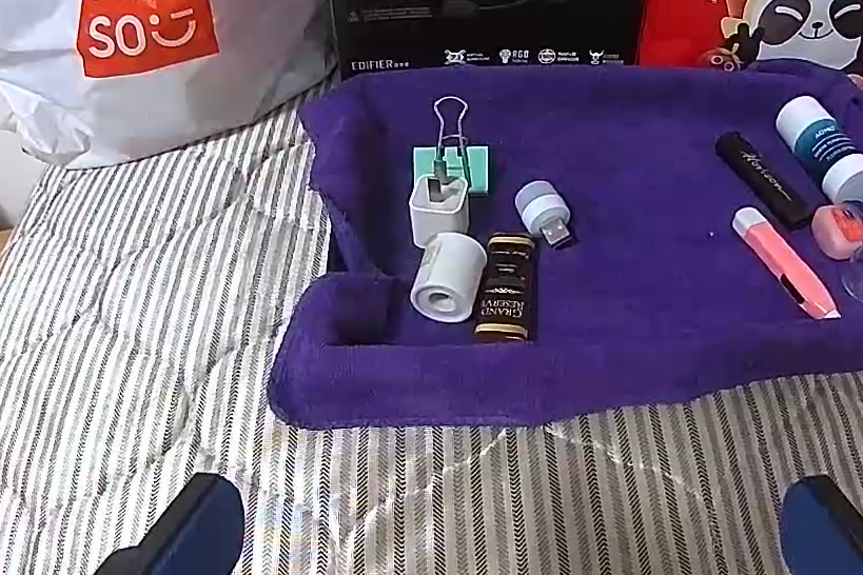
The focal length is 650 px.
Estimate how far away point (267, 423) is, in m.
0.268
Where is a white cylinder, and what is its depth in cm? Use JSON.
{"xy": [447, 278], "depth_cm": 28.5}
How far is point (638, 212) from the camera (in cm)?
35.2
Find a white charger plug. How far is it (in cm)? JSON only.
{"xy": [439, 210], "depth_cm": 30.8}
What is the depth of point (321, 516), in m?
0.244
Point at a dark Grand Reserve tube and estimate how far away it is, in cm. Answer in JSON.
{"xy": [505, 292], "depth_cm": 29.8}
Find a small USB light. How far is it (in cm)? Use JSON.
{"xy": [545, 213], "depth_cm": 32.1}
